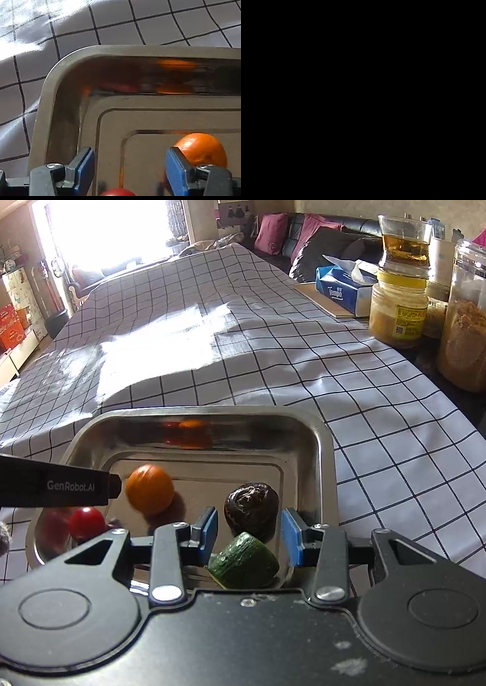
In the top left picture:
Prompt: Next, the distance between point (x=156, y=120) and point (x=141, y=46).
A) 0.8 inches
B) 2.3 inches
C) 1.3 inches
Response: B)

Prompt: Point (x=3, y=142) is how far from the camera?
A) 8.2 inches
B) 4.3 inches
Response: A)

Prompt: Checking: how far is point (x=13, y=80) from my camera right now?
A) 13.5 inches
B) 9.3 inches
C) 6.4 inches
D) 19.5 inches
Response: B)

